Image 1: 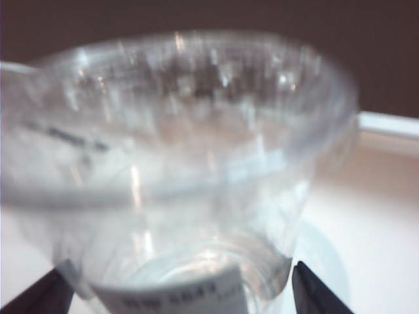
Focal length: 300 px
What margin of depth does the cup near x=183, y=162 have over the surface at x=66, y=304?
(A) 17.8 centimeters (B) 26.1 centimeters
(A)

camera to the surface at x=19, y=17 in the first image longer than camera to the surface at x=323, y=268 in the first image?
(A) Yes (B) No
(A)

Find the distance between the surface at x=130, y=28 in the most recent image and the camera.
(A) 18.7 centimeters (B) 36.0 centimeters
(B)

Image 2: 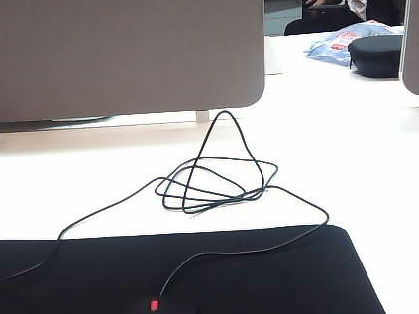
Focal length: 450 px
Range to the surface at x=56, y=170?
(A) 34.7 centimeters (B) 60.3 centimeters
(B)

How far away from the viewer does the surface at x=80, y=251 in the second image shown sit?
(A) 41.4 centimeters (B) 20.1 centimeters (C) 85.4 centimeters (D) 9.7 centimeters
(A)

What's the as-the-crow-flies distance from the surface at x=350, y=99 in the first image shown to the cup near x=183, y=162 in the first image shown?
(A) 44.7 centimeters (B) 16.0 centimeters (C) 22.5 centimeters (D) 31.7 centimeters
(B)

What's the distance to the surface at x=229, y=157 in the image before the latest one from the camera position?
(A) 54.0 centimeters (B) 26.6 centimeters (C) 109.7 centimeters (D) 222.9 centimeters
(B)

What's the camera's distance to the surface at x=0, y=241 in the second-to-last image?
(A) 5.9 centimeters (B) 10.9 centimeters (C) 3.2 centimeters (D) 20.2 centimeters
(D)

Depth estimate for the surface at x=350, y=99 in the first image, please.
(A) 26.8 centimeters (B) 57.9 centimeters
(A)

